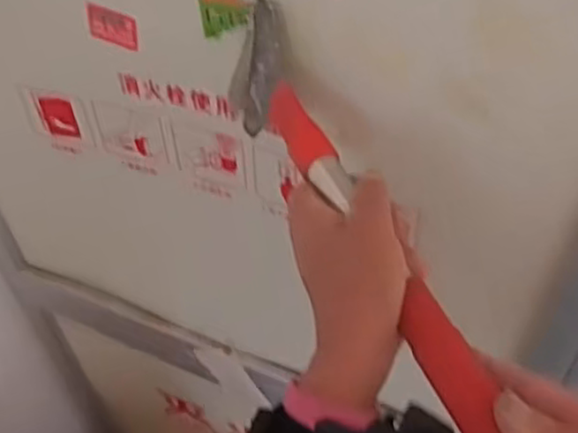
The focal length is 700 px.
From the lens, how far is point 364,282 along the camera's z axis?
1.246 ft

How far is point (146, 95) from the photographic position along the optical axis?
1.871 ft

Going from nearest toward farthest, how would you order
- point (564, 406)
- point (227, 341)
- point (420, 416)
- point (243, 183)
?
point (564, 406) < point (420, 416) < point (243, 183) < point (227, 341)

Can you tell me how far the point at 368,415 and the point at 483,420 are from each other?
0.063 m

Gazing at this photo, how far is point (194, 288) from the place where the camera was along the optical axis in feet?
2.471

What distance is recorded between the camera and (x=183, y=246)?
73.8 cm

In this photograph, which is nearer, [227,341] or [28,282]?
[227,341]

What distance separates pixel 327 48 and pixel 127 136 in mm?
230

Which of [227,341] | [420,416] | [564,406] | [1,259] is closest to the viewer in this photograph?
[564,406]

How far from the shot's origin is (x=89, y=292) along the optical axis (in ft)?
2.652

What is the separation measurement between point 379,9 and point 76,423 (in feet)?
3.522

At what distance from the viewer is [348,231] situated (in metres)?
0.390

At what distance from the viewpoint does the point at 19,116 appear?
65.0cm

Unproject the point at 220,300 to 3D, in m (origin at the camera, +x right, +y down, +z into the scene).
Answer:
(-0.074, 0.091, 0.745)

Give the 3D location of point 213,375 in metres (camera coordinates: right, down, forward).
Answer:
(-0.088, 0.184, 0.793)

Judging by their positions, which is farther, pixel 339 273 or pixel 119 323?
pixel 119 323

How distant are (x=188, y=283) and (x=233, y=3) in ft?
1.188

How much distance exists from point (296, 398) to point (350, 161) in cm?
19.1

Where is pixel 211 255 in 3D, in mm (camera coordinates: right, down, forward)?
(-82, 41, 730)

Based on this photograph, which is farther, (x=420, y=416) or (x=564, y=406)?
(x=420, y=416)

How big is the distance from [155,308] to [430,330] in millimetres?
463

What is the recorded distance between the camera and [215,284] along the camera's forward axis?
740mm

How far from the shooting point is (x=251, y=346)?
0.744m
